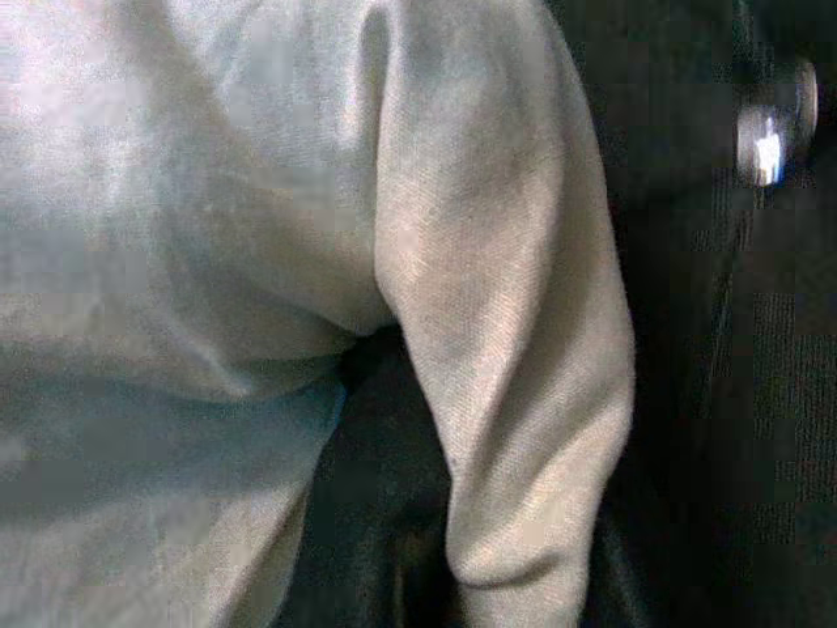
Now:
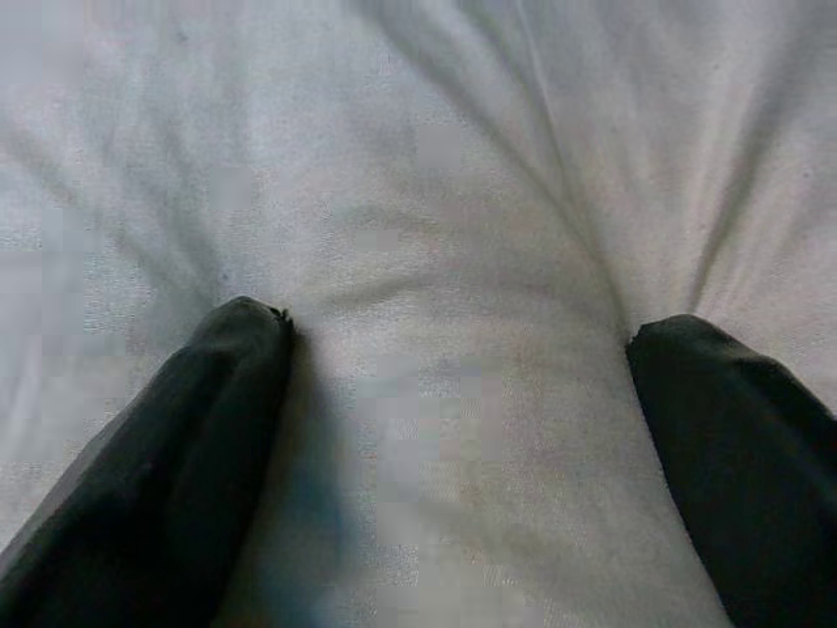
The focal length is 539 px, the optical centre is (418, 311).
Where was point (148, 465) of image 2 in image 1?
on the gripper
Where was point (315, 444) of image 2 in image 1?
out of view
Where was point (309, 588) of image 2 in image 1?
out of view
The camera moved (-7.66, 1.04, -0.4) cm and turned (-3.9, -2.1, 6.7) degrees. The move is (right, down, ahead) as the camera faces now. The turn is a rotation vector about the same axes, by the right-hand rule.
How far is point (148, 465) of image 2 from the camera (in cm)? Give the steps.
In image 1: it moves with the camera, so can't triangulate
Estimated depth ≈ 5.8 cm
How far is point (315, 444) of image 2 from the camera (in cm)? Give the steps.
In image 1: out of view, so can't triangulate
Estimated depth ≈ 8.4 cm
